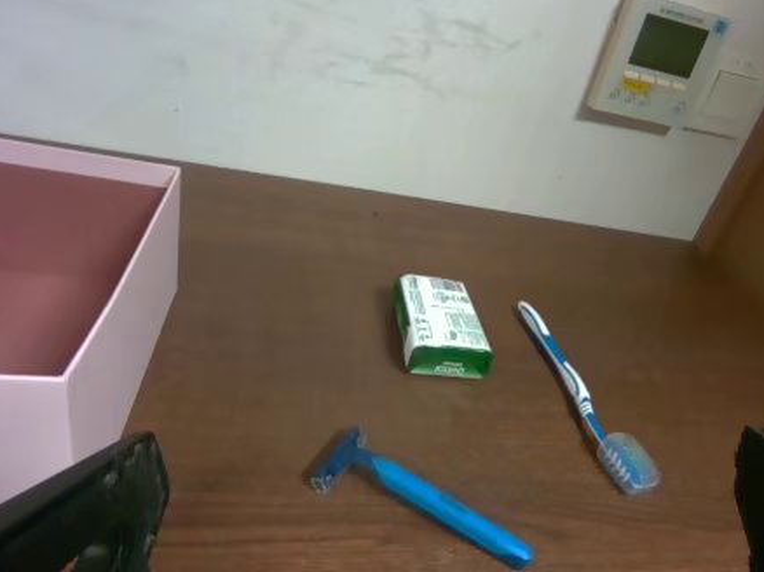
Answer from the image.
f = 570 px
distance from camera to the blue handle located at (x=504, y=546)? [cm] Just the number. 27
For the fingers to point straight at the blue handle located at (x=504, y=546), how much horizontal and vertical travel is needed? [cm] Just the number. Count left and down as positive. [-3, 17]
